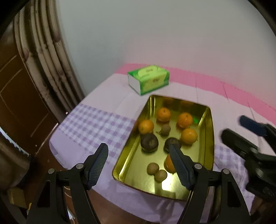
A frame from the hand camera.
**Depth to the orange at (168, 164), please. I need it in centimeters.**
18.5

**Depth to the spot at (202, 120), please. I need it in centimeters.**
26.8

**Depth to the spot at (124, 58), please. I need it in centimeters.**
58.7

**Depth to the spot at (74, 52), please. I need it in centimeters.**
68.2

